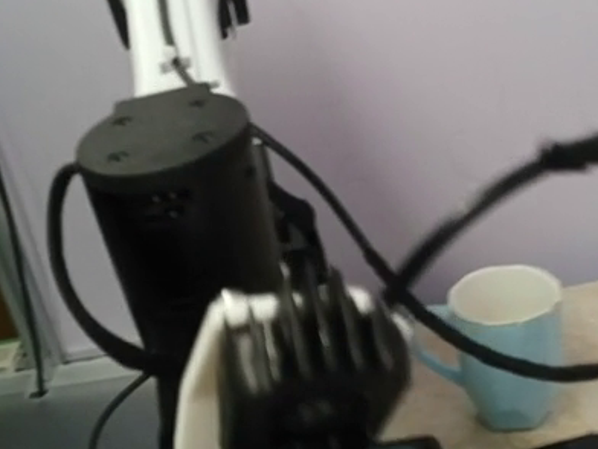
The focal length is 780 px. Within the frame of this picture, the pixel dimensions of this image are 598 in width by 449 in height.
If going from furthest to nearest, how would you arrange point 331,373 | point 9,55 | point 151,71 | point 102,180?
1. point 9,55
2. point 151,71
3. point 102,180
4. point 331,373

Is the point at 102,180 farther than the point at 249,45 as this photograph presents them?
No

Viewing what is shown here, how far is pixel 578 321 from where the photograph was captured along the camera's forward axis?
0.693 m

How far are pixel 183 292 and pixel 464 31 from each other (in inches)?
20.78

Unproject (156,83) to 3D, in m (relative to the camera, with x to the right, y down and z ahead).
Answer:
(-0.068, -0.067, 0.365)

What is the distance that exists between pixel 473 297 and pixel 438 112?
0.678 feet

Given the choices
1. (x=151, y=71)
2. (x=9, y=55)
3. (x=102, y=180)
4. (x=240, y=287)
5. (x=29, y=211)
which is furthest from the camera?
(x=29, y=211)

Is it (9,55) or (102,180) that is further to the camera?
(9,55)

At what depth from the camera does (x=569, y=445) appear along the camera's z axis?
0.520m

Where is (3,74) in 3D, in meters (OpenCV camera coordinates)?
(-0.273, -0.137, 0.688)

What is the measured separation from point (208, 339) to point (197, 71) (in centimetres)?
23.1

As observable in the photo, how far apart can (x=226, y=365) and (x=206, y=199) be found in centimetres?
8.3

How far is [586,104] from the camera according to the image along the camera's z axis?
2.368 feet

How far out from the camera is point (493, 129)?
28.74 inches

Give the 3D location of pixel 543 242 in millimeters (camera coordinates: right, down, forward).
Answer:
(253, 19, 781)

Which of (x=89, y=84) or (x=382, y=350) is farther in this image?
(x=89, y=84)

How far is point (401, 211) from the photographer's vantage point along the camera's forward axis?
2.501 ft

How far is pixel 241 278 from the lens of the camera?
0.788ft

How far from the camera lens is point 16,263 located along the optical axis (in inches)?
28.60

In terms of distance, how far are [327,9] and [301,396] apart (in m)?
0.583

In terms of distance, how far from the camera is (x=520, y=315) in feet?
1.954

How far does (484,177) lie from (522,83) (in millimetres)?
100

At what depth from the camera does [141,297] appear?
9.55 inches
